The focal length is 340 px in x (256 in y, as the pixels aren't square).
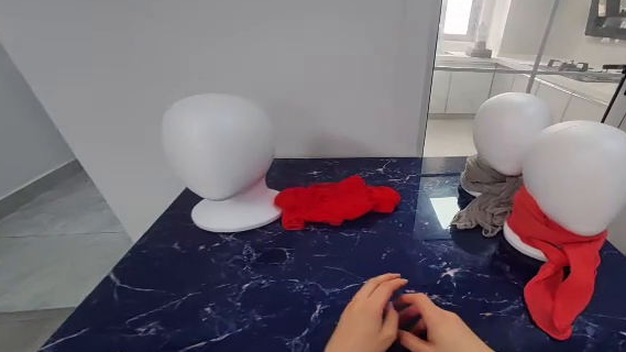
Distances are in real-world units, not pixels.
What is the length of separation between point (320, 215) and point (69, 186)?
7.396 ft

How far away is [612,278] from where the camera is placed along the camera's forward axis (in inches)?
16.87

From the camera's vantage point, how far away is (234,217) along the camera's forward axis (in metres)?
0.676

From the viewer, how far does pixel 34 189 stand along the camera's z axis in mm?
2583

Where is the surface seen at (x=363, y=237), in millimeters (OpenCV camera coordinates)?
(88, 143, 601)

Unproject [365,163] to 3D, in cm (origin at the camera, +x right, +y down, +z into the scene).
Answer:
(13.2, -4.3, 87.8)

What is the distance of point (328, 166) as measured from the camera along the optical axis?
0.871 metres

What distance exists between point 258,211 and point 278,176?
0.199 metres

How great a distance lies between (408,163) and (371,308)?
0.568 meters

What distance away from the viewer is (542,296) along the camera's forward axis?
413mm

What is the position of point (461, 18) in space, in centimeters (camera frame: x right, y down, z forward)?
(135.0, -198.0, 292.7)

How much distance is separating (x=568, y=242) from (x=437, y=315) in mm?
250

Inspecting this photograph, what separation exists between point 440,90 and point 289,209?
2837mm

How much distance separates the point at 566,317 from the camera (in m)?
0.380

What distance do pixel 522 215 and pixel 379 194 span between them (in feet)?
0.919

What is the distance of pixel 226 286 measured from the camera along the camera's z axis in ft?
1.795

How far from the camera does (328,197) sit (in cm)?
67.7

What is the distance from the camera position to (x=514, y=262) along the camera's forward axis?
49.1cm
